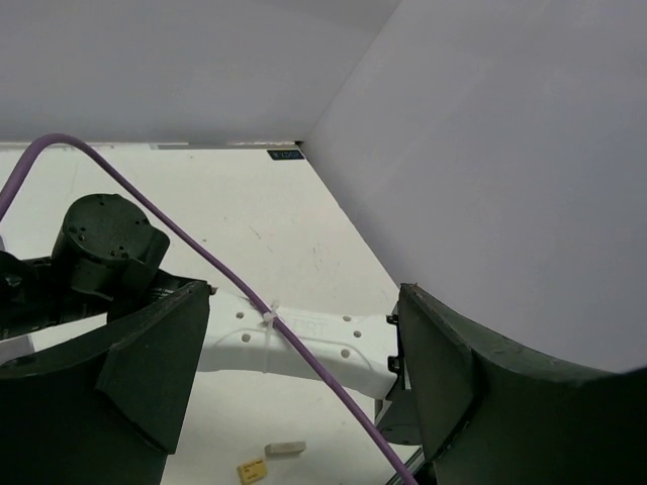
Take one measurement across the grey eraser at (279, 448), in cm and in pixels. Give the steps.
Actual span ≈ 5.7 cm
Edge pixels: (265, 450), (305, 447)
Span in the image = sqrt((305 - 265)^2 + (450 - 447)^2) = 40 px
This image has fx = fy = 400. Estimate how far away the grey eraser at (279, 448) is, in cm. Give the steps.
Depth = focal length * actual span / span in the image = 400 * 5.7 / 40 = 57.0 cm
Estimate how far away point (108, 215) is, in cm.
28.1
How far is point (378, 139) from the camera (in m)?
0.92
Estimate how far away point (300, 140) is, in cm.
105.3
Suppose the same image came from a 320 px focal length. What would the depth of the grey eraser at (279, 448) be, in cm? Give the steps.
Depth = focal length * actual span / span in the image = 320 * 5.7 / 40 = 45.6 cm
